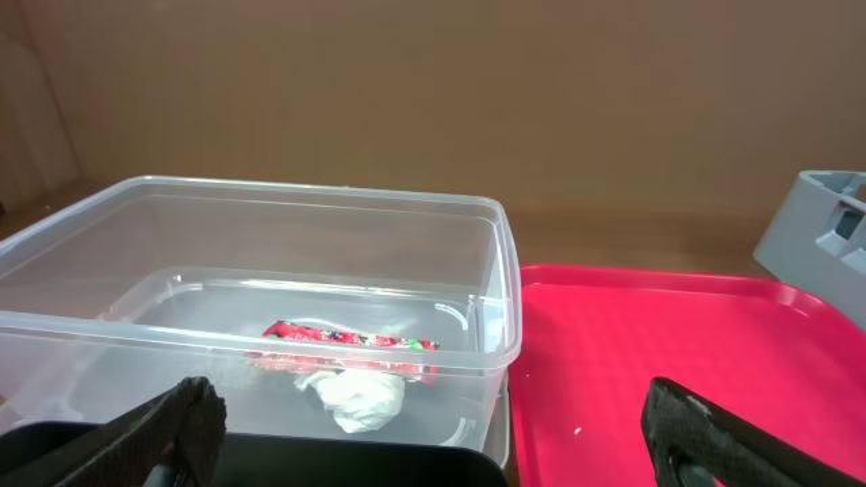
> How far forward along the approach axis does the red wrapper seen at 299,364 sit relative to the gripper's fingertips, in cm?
9.3 cm.
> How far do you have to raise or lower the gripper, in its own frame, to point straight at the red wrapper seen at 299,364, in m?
0.072 m down.
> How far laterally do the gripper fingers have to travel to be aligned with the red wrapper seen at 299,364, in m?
0.064 m to the left.
